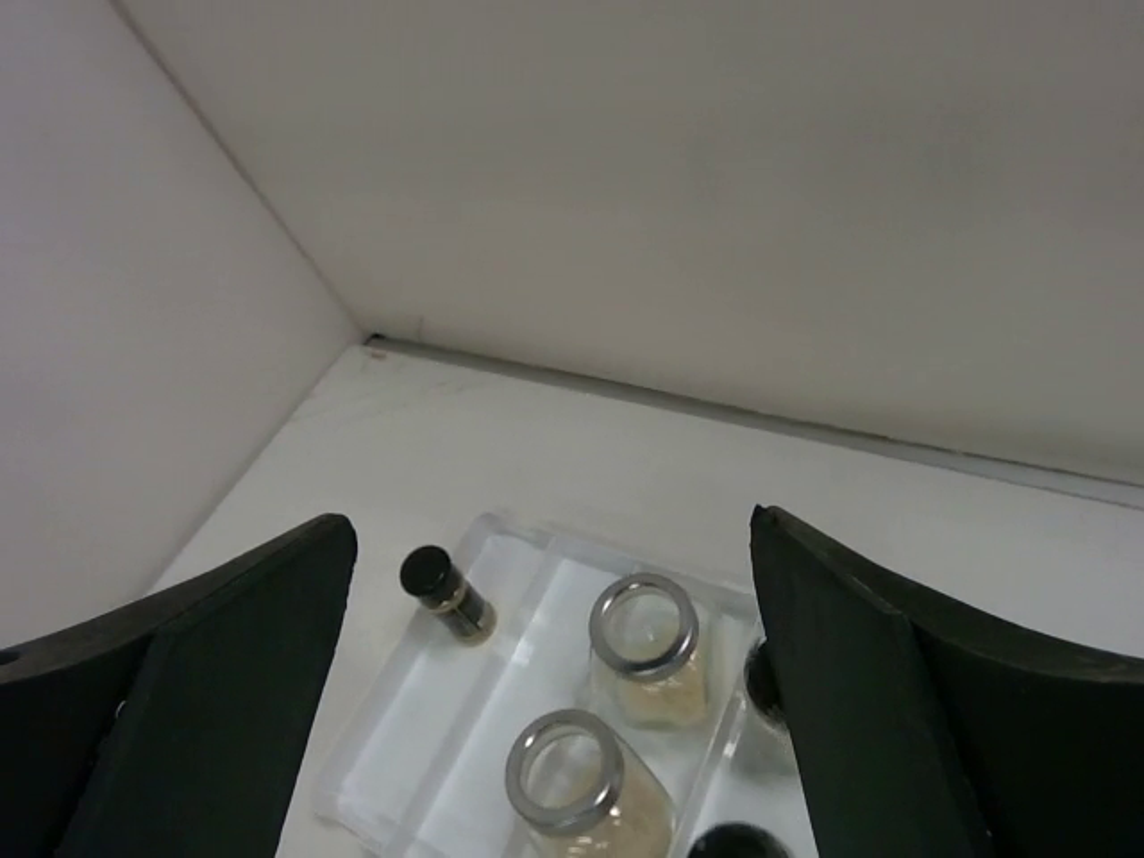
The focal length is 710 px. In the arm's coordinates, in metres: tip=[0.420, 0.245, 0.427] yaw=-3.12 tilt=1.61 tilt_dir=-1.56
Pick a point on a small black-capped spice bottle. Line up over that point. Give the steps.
Small black-capped spice bottle: at (435, 581)
Where the gripper would land: (722, 838)
Offset right in the image ≈ -0.181 m
Offset up in the image ≈ 0.177 m
Image right, in the arm's axes = (cos(yaw), sin(yaw)) = (cos(-3.12), sin(-3.12)) = (-1.000, -0.022)
Image up, in the arm's axes = (-sin(yaw), cos(yaw)) = (0.022, -1.000)
Move = offset right × image right + offset up × image up = -0.181 × (-1.000, -0.022) + 0.177 × (0.022, -1.000) = (0.185, -0.173) m
Goal = tip + move = (0.420, 0.245) + (0.185, -0.173) = (0.605, 0.072) m
Distance to move = √(0.185² + (-0.173)²) = 0.253 m
Lined up before moving (within 0.02 m)? 0.253 ≥ 0.02, so no
